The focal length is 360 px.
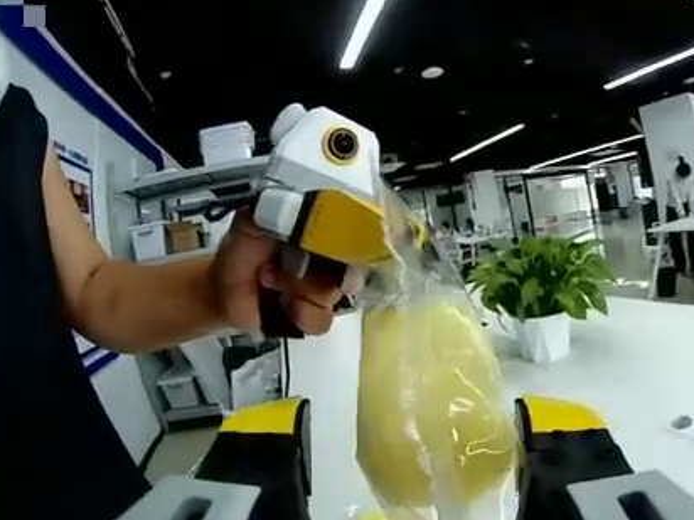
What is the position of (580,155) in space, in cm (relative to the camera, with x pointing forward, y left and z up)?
(505.0, -402.8, 185.0)

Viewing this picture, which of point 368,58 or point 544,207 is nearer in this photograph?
point 368,58

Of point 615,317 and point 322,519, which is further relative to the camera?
point 615,317

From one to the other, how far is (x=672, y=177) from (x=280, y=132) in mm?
5988

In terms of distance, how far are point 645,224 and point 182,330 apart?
21.530 feet

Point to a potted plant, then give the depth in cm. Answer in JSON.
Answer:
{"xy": [543, 290], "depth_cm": 70.1}

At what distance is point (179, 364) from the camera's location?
8.337ft

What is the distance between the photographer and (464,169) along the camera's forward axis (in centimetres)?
599.9

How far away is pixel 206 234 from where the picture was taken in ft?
7.771

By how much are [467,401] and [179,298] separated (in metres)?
0.257

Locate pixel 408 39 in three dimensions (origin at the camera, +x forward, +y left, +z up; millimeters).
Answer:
(2698, -470, 1971)

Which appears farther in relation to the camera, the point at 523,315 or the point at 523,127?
the point at 523,127

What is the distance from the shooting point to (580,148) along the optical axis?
4891 millimetres

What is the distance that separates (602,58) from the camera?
2687mm

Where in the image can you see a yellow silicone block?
(425, 413)

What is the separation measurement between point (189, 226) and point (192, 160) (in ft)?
8.218

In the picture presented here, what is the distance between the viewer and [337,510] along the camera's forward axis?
0.446 metres

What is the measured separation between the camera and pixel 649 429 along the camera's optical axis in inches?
14.32

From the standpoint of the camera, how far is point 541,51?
9.053 feet
